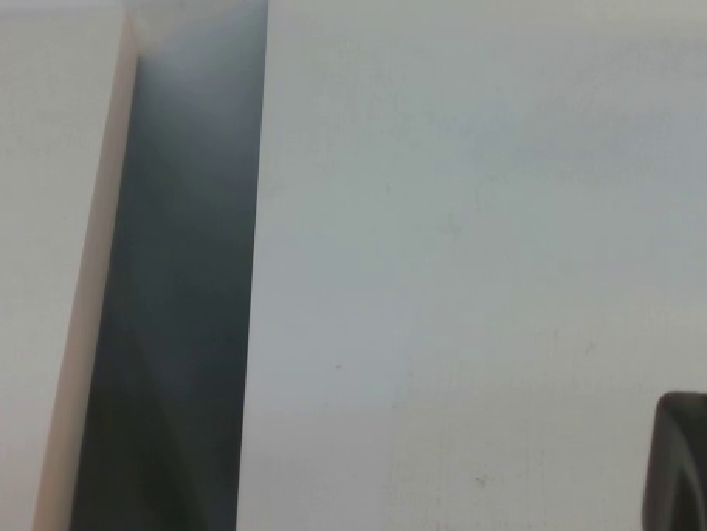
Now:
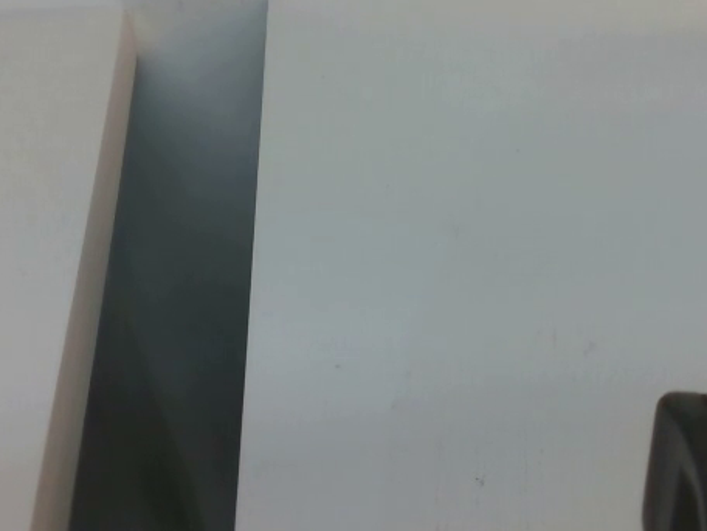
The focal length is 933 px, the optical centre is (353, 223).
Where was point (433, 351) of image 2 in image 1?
[434, 351]
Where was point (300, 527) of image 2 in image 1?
[300, 527]
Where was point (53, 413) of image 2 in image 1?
[53, 414]
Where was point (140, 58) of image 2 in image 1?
[141, 58]
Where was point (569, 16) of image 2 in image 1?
[570, 16]
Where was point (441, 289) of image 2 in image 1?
[442, 289]
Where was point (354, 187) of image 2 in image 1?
[355, 187]
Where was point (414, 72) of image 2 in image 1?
[415, 72]
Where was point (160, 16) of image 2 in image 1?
[161, 17]
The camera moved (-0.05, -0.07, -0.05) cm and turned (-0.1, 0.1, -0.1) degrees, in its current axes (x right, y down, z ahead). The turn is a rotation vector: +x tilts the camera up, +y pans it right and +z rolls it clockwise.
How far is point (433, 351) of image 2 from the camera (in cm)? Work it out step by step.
Match in image 1: (434, 351)
Lens distortion: small
With the camera's turn undone = (434, 351) rotated by (0.1, -0.1, 0.1) degrees = (432, 349)
Disparity in y = 349 - 351 = -2 px, too small to triangulate
Estimated depth: about 34.0 cm
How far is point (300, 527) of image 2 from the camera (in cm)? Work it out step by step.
Match in image 1: (300, 527)
Lens distortion: small
With the camera's turn undone = (300, 527) rotated by (0.1, -0.1, 0.1) degrees = (298, 525)
Disparity in x = 298 - 300 = -2 px, too small to triangulate
Estimated depth: about 28.8 cm
